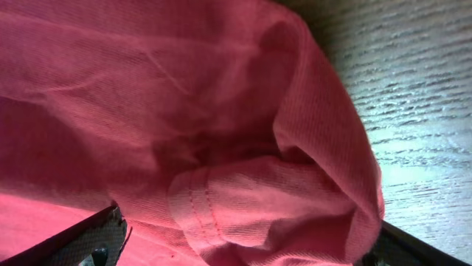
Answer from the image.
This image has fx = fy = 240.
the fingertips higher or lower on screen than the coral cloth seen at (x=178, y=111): lower
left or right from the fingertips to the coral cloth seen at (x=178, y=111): left
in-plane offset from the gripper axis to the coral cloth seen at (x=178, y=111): left 0.020 m / up 0.042 m
